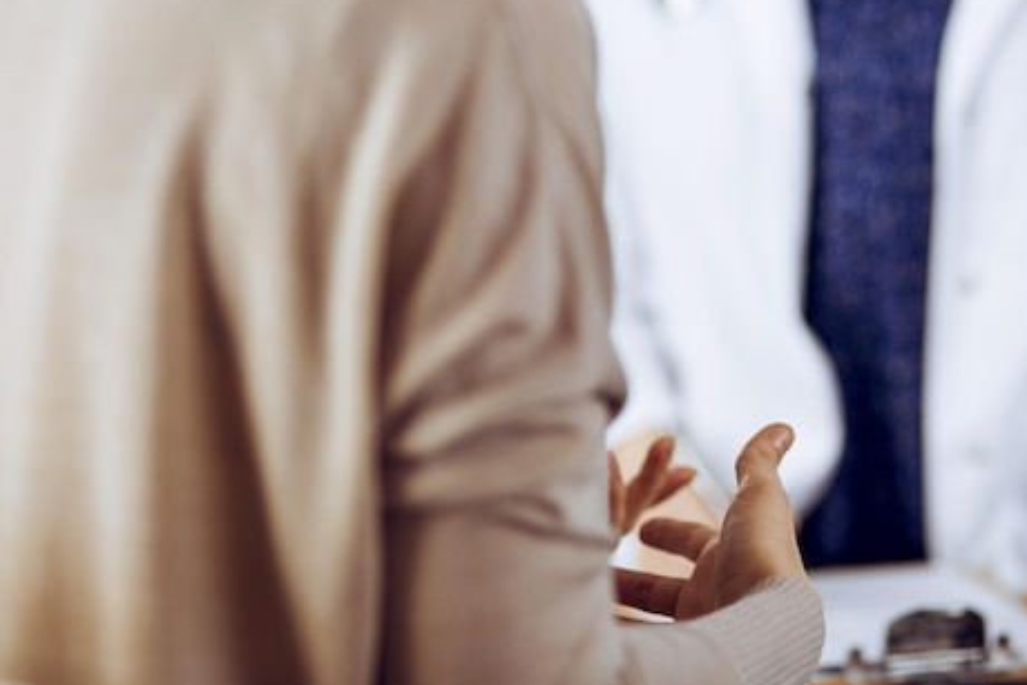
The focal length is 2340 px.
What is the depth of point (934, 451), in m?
1.95
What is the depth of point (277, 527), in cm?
102.9
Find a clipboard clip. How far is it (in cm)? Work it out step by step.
Location: (934, 650)
Edges: (847, 661), (1010, 641)
Size in pixels = sqrt((1010 - 847)^2 + (661 - 641)^2) = 164 px
Actual size ≈ 10.2 cm
Distance from the camera = focal length * actual size / size in pixels = 2340 * 10.2 / 164 = 145.5 cm
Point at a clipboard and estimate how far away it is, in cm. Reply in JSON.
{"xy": [949, 632], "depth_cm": 145.8}
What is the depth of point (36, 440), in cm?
103.2
